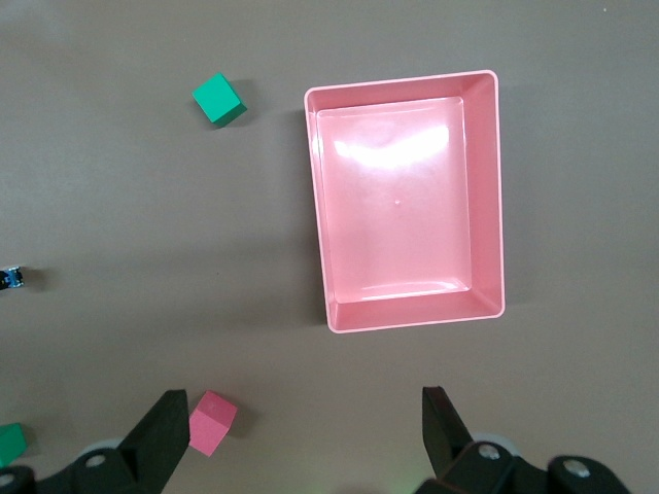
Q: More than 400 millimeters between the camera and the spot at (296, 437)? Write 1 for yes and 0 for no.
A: 1
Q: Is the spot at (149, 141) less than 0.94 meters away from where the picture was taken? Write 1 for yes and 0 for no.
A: 1
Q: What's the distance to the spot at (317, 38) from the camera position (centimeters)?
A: Maybe 56.8 centimeters.
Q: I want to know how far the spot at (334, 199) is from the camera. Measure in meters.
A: 0.607 meters from the camera.
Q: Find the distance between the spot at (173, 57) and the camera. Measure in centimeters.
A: 57.3 centimeters or so.
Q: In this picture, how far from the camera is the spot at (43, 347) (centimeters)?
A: The camera is 65.0 centimeters from the spot at (43, 347).
